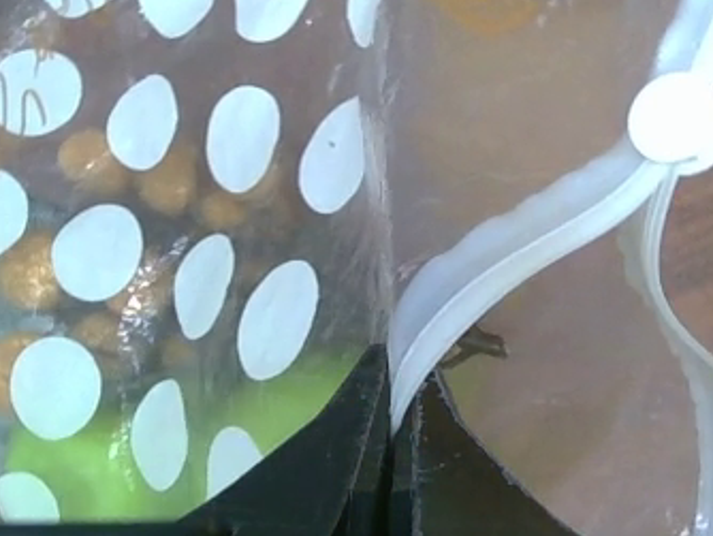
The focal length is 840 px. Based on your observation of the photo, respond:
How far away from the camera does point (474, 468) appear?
0.09 meters

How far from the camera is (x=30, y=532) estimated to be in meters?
0.04

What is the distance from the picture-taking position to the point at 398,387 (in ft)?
0.41

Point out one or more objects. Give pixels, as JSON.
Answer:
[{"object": "round white slider", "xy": [682, 124]}, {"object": "green ball", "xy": [105, 449]}, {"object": "zip-top bag", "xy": [585, 355]}, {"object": "white-dotted clear sheet", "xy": [161, 184]}]

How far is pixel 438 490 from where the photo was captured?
0.09m

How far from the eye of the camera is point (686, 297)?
31.9 centimetres

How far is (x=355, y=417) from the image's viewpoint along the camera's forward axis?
0.11 meters
